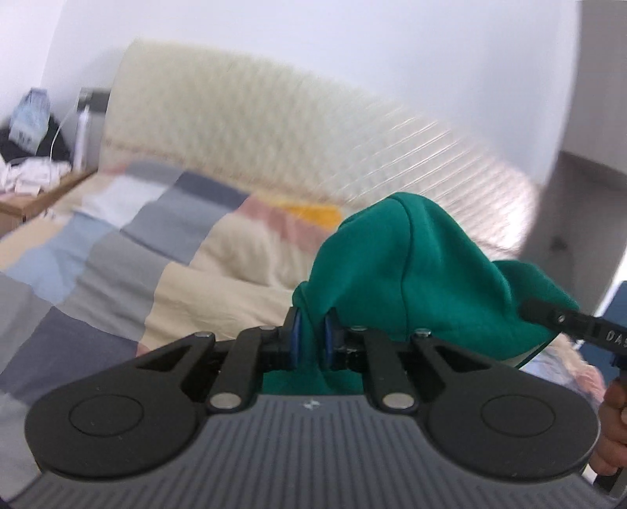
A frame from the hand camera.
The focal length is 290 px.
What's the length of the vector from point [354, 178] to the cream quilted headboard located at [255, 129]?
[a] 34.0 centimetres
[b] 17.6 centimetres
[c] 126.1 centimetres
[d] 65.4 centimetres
[a]

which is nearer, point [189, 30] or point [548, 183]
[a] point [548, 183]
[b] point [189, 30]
[b]

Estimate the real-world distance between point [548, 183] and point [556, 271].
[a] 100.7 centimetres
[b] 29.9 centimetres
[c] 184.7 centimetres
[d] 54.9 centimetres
[d]

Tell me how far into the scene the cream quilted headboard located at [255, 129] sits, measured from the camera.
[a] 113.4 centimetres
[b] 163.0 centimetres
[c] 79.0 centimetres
[c]

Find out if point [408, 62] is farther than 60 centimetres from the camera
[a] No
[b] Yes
[b]

